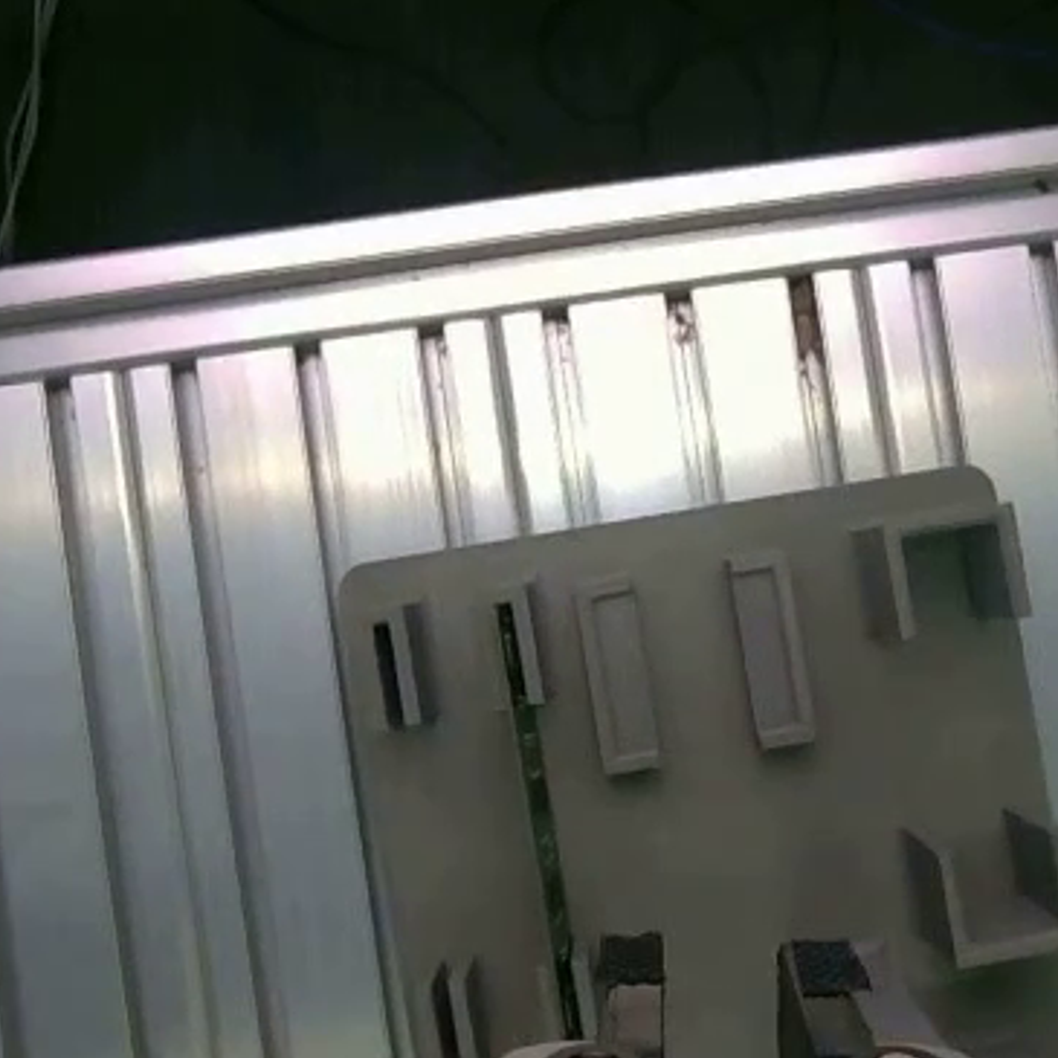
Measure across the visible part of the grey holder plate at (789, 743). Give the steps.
Real span: about 20.6 cm
Edge pixels: (384, 916), (1044, 806)
Span in the image = sqrt((1044 - 384)^2 + (916 - 806)^2) = 669 px
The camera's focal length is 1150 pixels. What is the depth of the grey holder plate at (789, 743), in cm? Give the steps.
Depth = focal length * real span / span in the image = 1150 * 20.6 / 669 = 35.4 cm
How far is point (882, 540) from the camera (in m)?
0.323
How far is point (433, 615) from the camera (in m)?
0.353
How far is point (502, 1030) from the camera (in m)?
0.349
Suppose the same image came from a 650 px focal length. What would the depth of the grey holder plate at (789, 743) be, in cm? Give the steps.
Depth = focal length * real span / span in the image = 650 * 20.6 / 669 = 20.0 cm
